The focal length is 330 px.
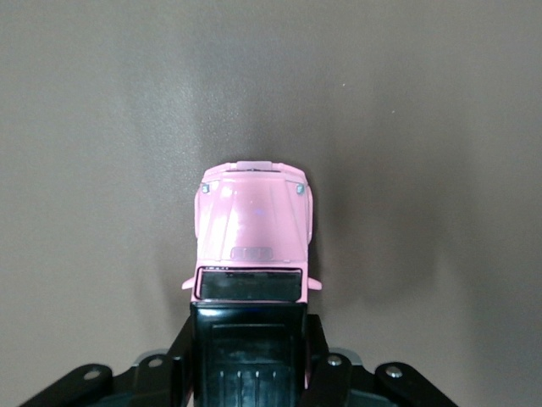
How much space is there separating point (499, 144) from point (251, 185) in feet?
0.40

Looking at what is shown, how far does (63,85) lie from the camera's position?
153 millimetres

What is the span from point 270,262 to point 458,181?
10.1 centimetres

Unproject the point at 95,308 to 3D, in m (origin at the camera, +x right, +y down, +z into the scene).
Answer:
(-0.092, 0.052, 0.167)

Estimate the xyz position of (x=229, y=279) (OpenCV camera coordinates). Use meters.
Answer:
(-0.017, 0.028, 0.126)

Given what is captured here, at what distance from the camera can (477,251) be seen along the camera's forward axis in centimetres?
16.2

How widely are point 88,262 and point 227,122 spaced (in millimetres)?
99

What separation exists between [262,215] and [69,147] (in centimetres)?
10.2

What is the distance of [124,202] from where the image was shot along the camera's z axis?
16.0cm

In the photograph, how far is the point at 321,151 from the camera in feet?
0.51

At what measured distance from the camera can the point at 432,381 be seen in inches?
6.75

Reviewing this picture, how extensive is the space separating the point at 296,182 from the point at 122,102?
92 mm

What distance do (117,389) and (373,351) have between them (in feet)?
0.40

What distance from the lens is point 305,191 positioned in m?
0.14

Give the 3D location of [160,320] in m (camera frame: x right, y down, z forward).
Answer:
(-0.058, 0.058, 0.168)

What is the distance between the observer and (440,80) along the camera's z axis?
15.2 cm

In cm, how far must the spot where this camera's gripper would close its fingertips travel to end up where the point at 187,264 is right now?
4.7

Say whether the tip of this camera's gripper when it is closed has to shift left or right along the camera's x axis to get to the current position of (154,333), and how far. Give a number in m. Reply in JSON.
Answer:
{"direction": "left", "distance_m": 0.051}

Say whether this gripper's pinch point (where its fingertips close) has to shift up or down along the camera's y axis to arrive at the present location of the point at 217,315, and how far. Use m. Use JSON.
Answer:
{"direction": "up", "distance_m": 0.022}

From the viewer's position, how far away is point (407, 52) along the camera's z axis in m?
0.15

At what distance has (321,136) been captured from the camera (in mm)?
156

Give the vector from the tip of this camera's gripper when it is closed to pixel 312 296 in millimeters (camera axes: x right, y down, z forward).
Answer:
(30, -17, 2)
